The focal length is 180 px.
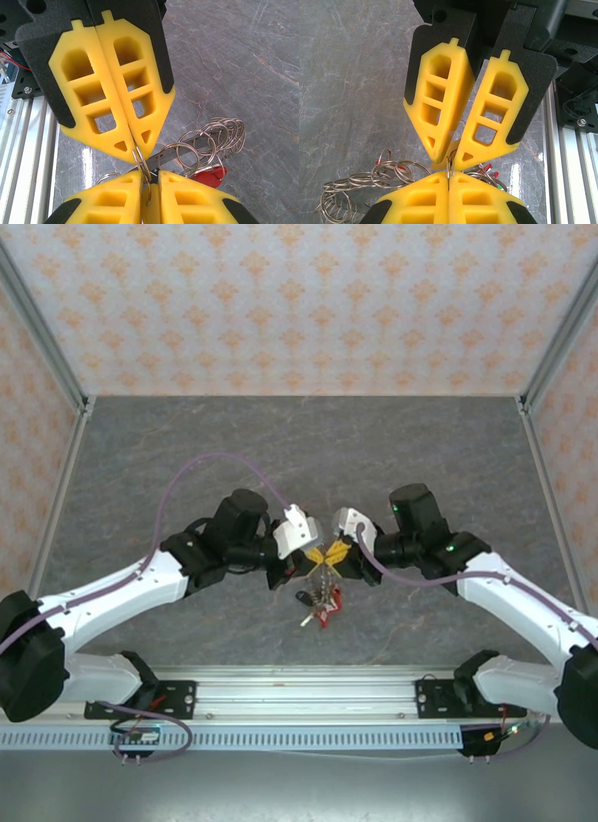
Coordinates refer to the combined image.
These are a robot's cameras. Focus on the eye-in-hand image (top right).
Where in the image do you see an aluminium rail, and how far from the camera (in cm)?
(570,154), 29.2 cm

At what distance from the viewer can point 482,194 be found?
0.071m

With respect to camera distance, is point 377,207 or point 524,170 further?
point 524,170

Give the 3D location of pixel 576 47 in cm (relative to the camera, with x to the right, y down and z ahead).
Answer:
(6.3, -3.2, 8.9)

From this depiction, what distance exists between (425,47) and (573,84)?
343 millimetres

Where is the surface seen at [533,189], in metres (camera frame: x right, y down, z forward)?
(0.124, 0.110, 0.258)

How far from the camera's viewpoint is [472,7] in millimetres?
83

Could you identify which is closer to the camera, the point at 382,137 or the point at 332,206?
the point at 332,206

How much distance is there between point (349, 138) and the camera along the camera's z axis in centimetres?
27.9

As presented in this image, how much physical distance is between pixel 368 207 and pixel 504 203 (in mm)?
225

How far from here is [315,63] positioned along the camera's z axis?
356 mm

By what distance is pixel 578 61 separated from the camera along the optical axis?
3.94 inches

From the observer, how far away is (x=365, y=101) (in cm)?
31.6

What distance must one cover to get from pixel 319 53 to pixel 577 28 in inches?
17.20

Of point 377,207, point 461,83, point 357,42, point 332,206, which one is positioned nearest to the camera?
point 377,207

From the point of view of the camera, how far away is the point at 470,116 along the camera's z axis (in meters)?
0.085

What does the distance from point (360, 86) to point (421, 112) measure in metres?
0.283

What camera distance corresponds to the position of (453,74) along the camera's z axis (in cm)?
8.4
